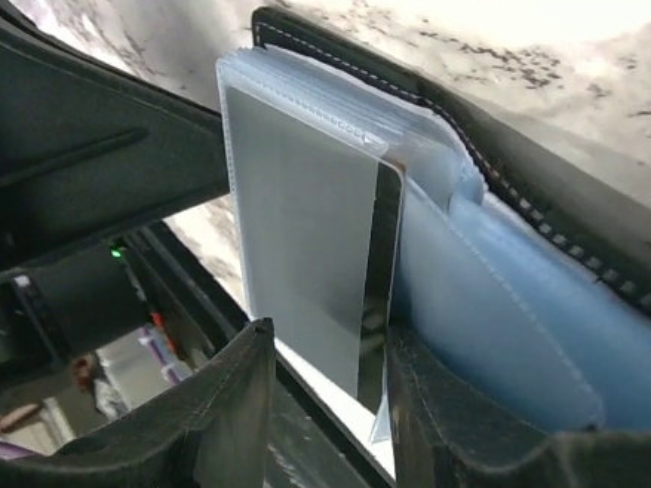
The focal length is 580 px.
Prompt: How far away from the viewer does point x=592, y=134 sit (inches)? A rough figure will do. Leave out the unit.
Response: 4

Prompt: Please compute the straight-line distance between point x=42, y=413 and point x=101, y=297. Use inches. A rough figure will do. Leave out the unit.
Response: 81

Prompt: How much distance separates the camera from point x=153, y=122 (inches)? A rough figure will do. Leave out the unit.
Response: 6

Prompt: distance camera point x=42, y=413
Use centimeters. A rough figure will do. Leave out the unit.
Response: 212

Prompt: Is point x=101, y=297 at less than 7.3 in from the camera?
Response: no

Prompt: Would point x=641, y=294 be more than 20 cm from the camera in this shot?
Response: no

